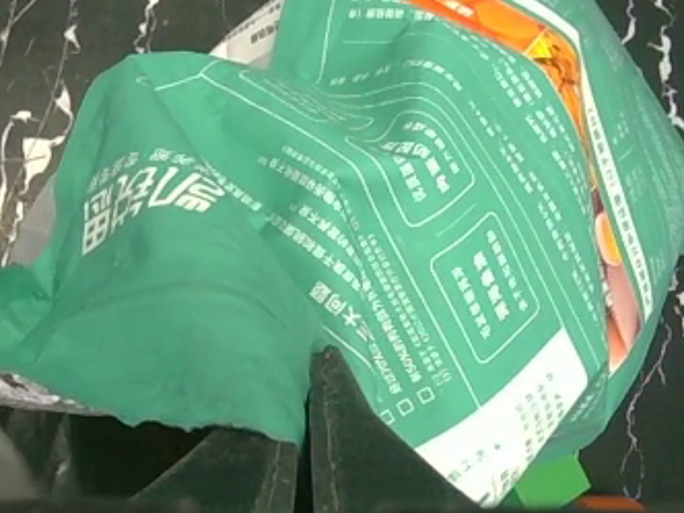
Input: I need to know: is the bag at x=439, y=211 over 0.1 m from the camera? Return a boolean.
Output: true
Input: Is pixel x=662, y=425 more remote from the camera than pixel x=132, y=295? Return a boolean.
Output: true
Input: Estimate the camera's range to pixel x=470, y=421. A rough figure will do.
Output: about 0.17 m
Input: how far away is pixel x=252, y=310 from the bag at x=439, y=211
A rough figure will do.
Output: about 0.06 m
